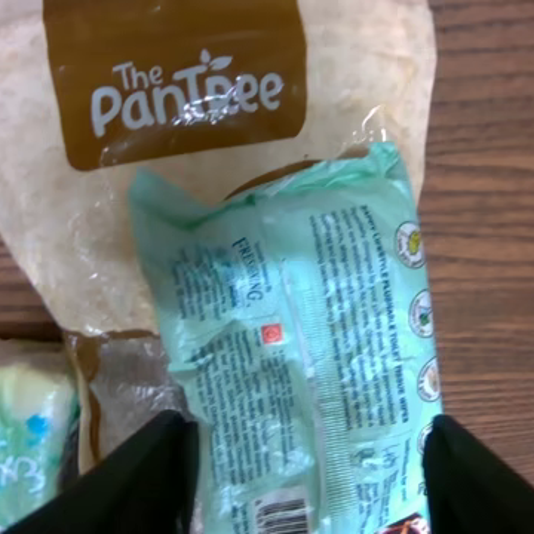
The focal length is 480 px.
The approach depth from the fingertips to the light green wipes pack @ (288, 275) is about 4.1cm.
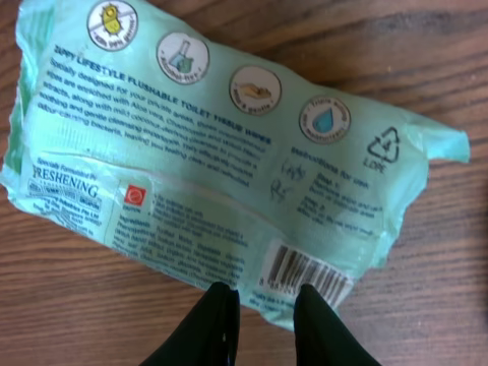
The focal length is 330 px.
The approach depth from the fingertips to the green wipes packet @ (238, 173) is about 1.9cm.
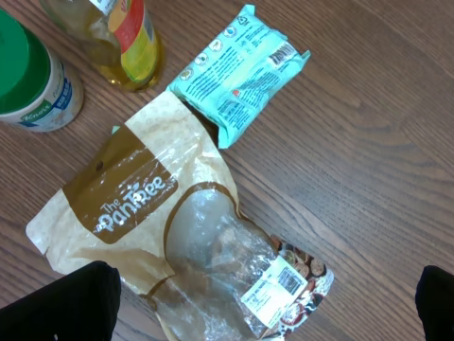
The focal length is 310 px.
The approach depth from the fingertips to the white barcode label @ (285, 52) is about 23.3cm.
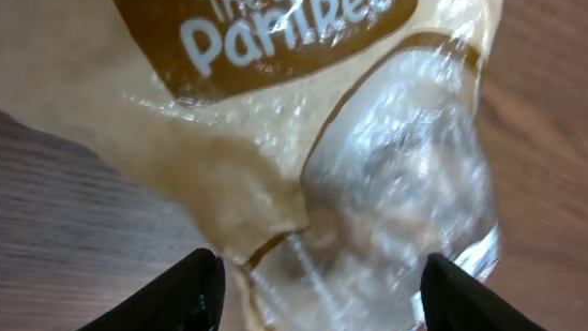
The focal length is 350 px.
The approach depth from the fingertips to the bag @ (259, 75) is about 4.4cm.
